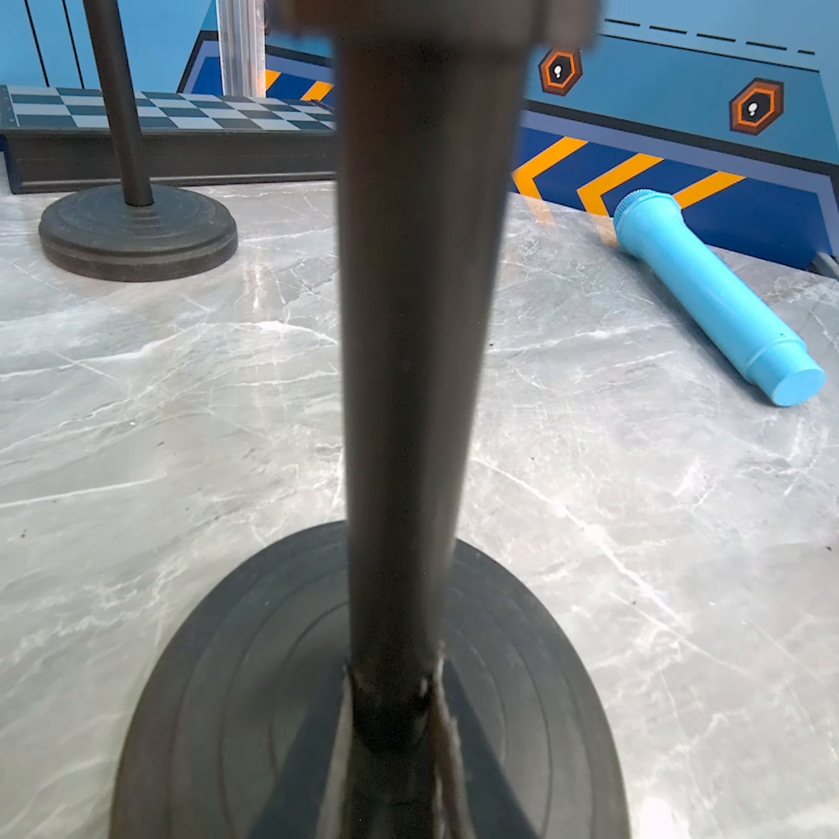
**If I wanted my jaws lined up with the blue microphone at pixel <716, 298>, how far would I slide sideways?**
right 20.6 centimetres

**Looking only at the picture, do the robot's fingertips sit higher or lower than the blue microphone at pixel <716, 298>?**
lower

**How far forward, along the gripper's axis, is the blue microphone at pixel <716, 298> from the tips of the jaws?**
23.5 centimetres

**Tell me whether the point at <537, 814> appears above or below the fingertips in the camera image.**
below

